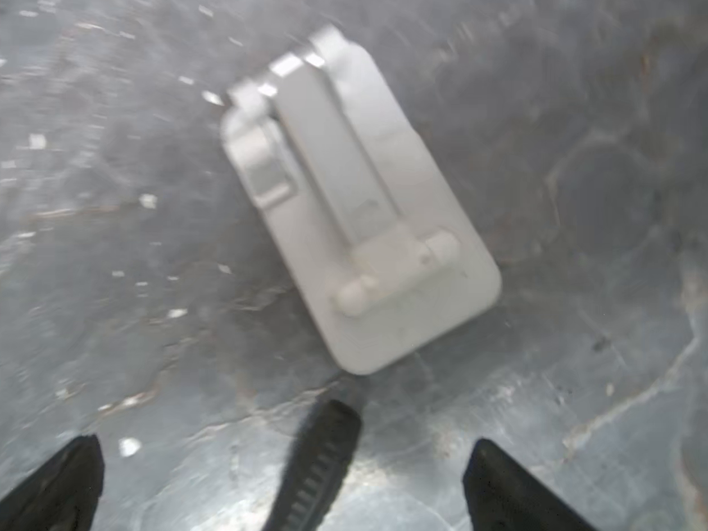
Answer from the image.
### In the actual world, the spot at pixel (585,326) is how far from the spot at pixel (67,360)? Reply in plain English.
In the real scene, the spot at pixel (585,326) and the spot at pixel (67,360) are separated by 20.7 cm, point to point.

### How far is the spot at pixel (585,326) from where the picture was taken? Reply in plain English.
Relative to the camera, the spot at pixel (585,326) sits at a depth of 15.8 cm.

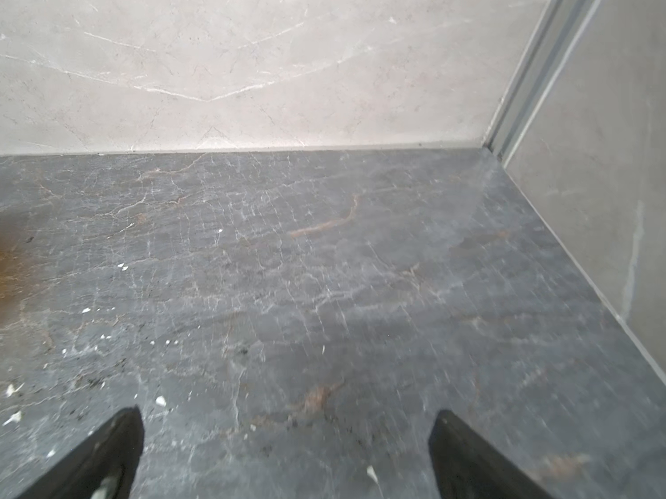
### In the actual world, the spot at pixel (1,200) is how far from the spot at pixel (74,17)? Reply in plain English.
In the real scene, the spot at pixel (1,200) and the spot at pixel (74,17) are separated by 24.1 cm, point to point.

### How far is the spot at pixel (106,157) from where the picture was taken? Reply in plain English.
Relative to the camera, the spot at pixel (106,157) sits at a depth of 40.1 cm.

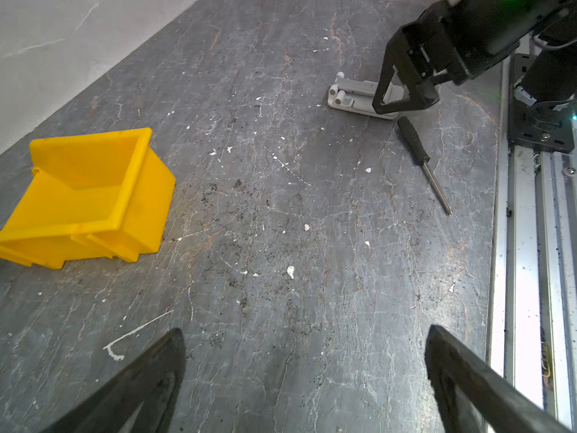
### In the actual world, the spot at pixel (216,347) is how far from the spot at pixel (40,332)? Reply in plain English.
In the real scene, the spot at pixel (216,347) and the spot at pixel (40,332) are separated by 19.0 cm, point to point.

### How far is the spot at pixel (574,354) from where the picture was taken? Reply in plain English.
Relative to the camera, the spot at pixel (574,354) sits at a depth of 19.5 cm.

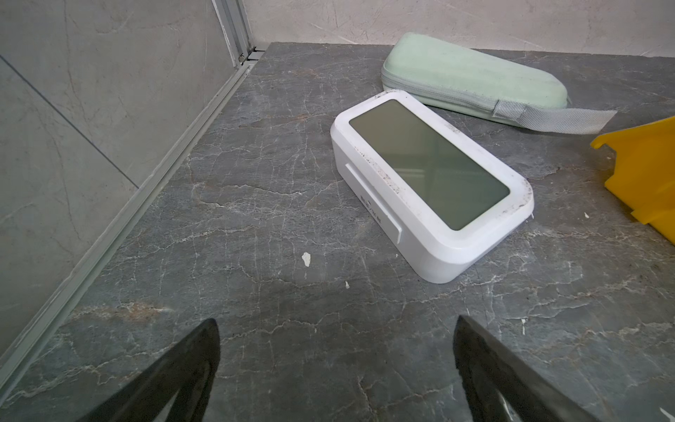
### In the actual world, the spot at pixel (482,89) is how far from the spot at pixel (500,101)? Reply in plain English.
In the real scene, the spot at pixel (482,89) and the spot at pixel (500,101) are separated by 1.9 cm, point to point.

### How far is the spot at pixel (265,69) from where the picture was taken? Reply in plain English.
Relative to the camera, the spot at pixel (265,69) sits at a depth of 34.3 cm.

